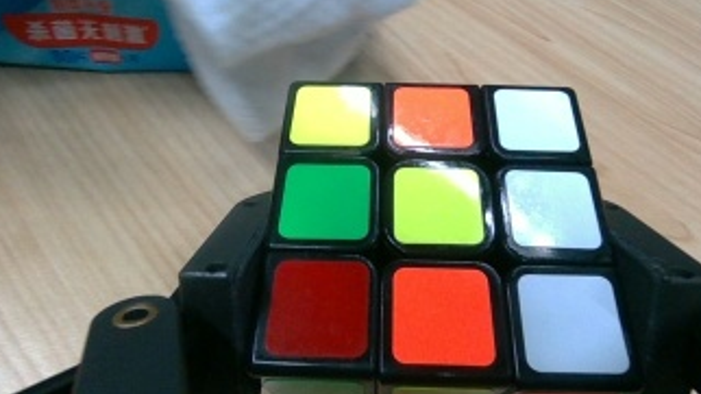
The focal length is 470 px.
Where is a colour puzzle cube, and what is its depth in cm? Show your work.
Position in the image: (443, 316)
Edges: (268, 253), (610, 253)
Span in pixels = 610 − 268 = 342 px
True span ≈ 4.8 cm
Distance = focal length × true span / span in pixels = 470 × 4.8 / 342 = 6.6 cm
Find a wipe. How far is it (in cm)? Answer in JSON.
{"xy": [275, 3], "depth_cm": 14.7}
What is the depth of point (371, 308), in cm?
6.3
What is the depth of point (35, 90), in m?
0.202
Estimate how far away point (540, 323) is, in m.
0.061
